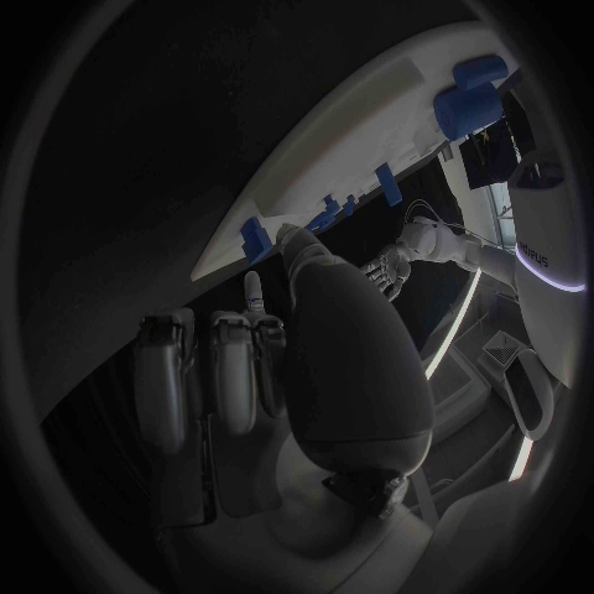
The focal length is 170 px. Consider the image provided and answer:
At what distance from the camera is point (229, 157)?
64 mm

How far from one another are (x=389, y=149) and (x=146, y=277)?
0.21m

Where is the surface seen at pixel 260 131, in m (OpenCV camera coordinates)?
(-0.015, -0.059, 0.060)

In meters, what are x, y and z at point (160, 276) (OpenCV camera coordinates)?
(-0.108, -0.013, 0.110)

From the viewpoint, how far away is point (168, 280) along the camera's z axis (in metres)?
0.13

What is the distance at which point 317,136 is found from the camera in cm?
6.6

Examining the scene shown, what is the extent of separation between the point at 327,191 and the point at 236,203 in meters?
0.07

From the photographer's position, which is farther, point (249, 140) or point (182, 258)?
point (182, 258)

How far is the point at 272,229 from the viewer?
0.19 m

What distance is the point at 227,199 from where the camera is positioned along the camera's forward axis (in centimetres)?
9.2

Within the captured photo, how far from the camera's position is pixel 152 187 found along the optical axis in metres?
0.05

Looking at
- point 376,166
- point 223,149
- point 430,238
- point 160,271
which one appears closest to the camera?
point 223,149

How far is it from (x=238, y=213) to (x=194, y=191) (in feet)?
0.12

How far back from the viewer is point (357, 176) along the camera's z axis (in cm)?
13.2

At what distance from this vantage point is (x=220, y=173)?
0.227 ft

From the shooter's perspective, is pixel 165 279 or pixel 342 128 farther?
pixel 165 279

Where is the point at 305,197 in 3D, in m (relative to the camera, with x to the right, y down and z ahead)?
(0.009, -0.056, 0.109)

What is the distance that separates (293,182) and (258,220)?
5.4cm

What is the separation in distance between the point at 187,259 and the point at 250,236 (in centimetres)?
5.6

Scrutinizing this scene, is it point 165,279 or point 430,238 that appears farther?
point 430,238

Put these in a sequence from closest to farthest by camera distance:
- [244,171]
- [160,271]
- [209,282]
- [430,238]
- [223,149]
[223,149] < [244,171] < [160,271] < [209,282] < [430,238]

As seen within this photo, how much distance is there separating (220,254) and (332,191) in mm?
114

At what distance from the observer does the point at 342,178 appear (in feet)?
0.39
